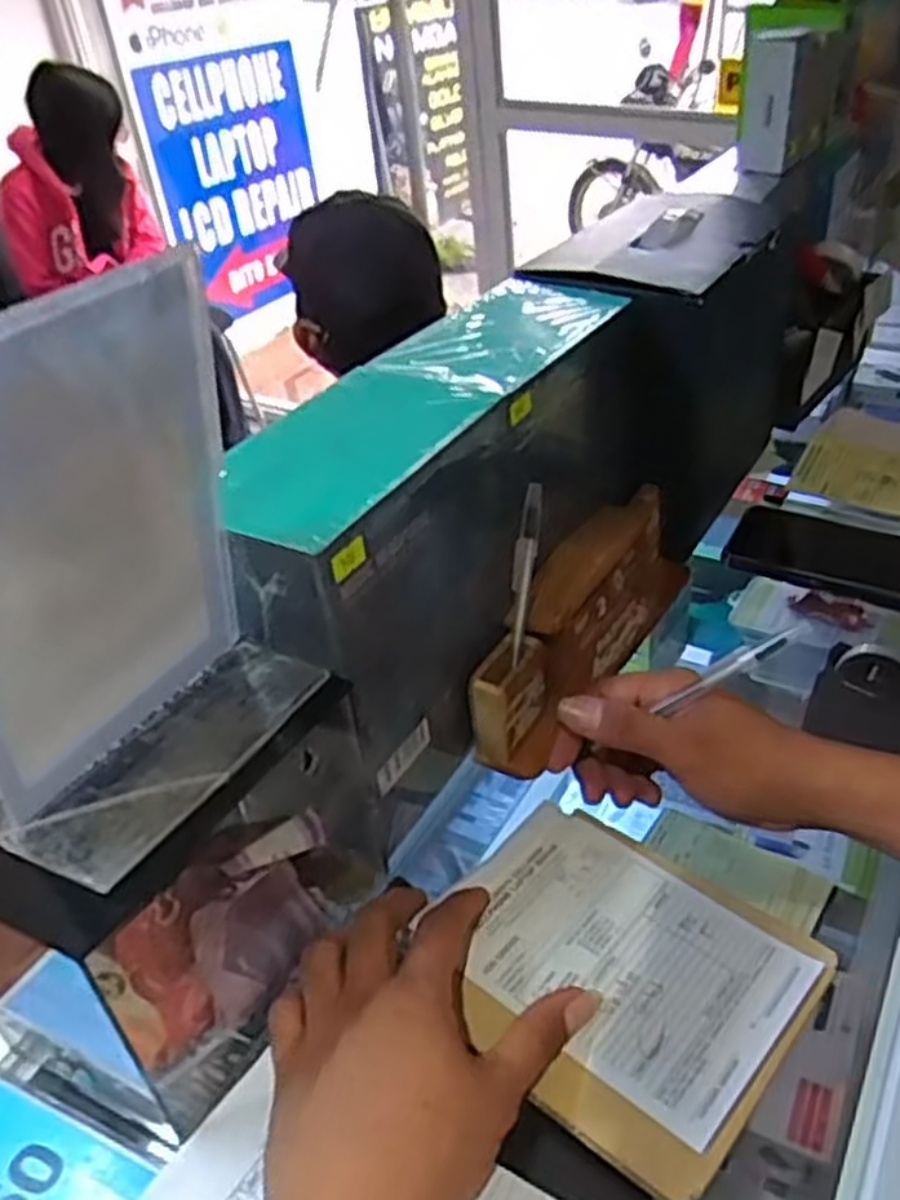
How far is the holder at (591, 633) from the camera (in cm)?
60.9
